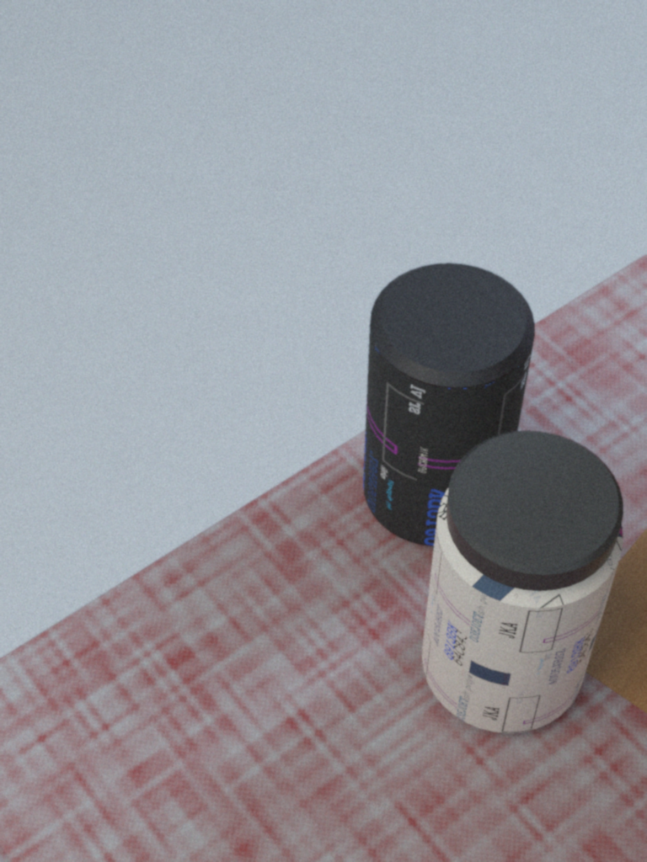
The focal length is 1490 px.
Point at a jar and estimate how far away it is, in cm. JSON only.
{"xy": [520, 578], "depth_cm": 52.1}
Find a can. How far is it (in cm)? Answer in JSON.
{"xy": [439, 385], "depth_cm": 57.7}
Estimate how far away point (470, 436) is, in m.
0.603
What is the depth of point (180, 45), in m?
2.356
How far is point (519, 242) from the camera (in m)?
2.098
